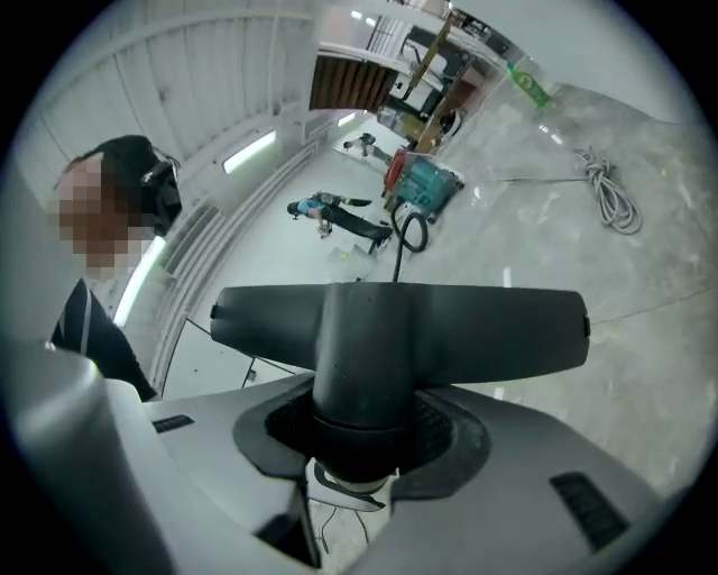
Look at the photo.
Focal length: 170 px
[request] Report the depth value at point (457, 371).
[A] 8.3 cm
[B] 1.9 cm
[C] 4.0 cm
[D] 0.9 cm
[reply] A
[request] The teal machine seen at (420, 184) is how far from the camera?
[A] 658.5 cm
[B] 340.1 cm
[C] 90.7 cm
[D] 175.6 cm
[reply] C
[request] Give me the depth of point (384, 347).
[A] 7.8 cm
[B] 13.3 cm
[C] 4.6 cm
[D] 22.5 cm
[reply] A
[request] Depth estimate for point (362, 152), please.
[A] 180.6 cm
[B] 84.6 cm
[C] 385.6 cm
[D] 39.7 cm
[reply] C
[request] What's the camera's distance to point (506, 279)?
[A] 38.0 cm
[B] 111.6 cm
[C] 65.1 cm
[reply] A
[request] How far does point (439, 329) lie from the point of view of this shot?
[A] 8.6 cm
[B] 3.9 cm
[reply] A
